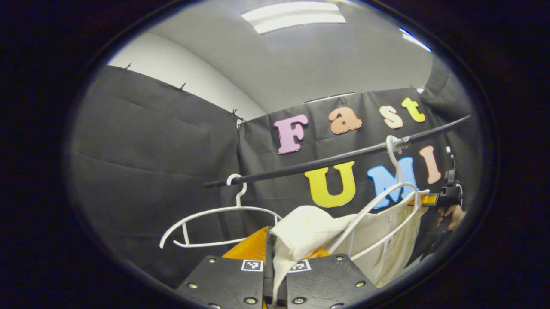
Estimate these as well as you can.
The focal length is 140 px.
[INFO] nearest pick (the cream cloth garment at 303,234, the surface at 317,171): the cream cloth garment at 303,234
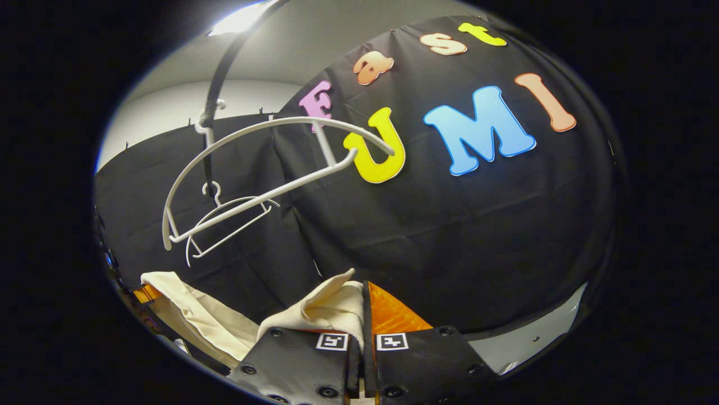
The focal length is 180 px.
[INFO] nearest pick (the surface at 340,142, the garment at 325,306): the garment at 325,306
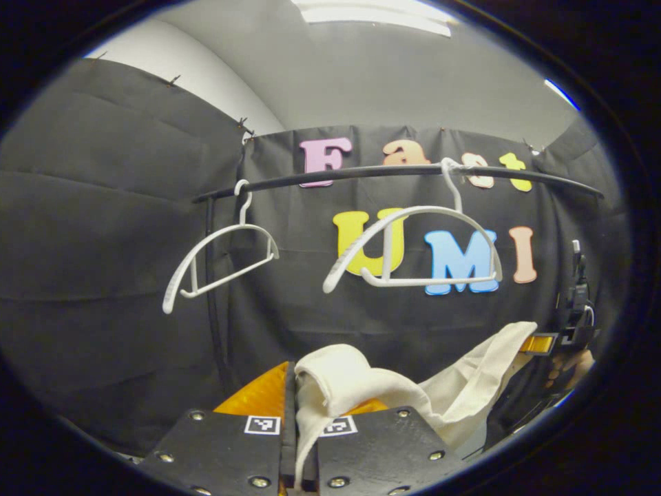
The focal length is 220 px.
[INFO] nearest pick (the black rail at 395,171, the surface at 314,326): the black rail at 395,171
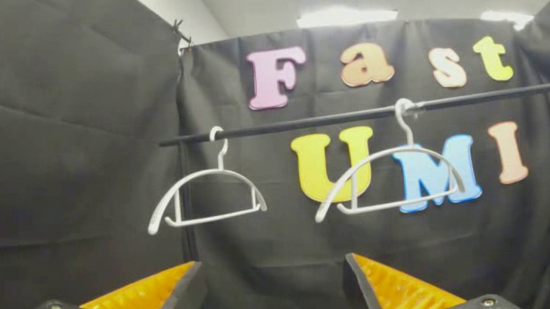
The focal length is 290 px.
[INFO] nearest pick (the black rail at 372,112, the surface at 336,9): the black rail at 372,112
